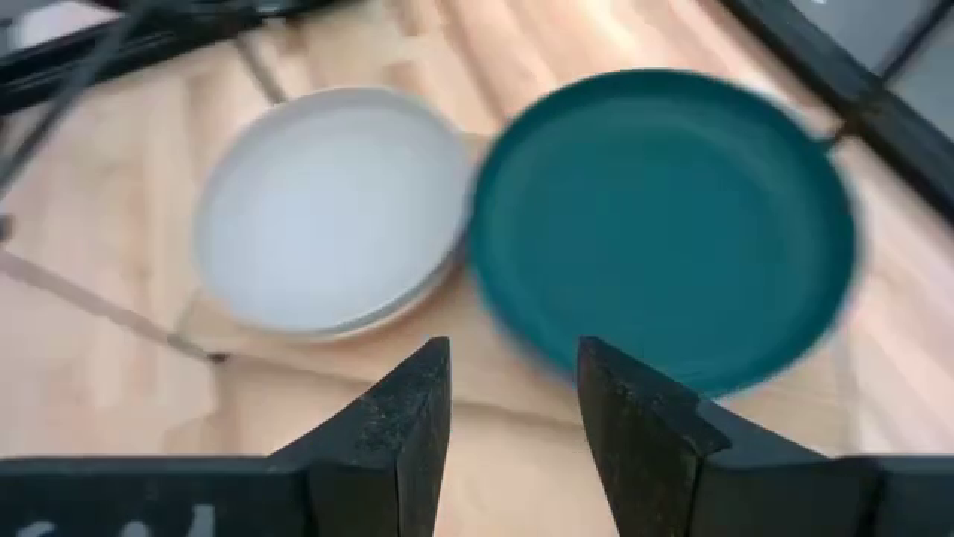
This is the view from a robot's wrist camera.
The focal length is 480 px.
claw tip to the teal plate located at (665, 224) distance ... 19.9 centimetres
